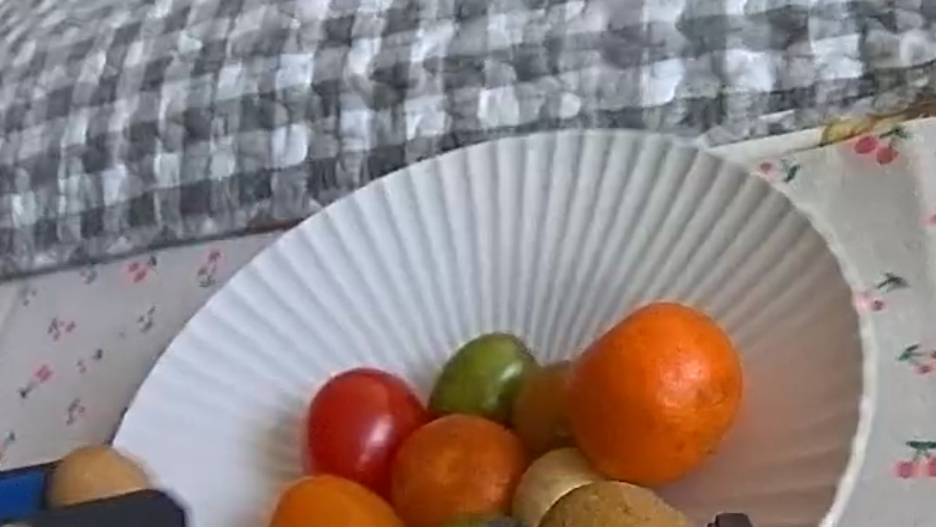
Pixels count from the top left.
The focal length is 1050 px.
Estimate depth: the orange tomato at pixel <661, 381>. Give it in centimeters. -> 23.3 cm
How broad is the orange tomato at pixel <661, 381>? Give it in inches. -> 1.7 in
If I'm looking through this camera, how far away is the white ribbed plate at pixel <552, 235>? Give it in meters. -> 0.321 m
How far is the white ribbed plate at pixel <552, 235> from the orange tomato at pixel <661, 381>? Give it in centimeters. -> 10.0 cm
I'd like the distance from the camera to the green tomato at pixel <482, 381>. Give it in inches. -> 11.1 in
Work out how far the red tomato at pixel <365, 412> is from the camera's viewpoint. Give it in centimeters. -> 27.3 cm
